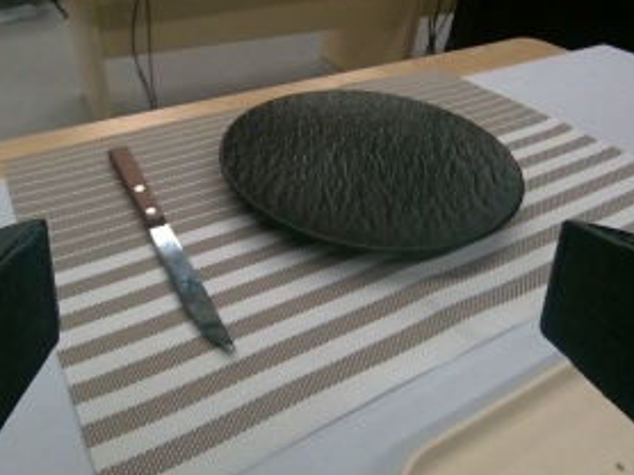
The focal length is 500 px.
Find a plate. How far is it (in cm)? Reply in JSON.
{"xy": [361, 165], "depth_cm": 36.6}
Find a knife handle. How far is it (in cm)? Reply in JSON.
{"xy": [119, 154], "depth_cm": 36.9}
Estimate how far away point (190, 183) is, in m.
0.359
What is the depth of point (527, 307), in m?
0.272
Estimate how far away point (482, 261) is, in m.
0.301
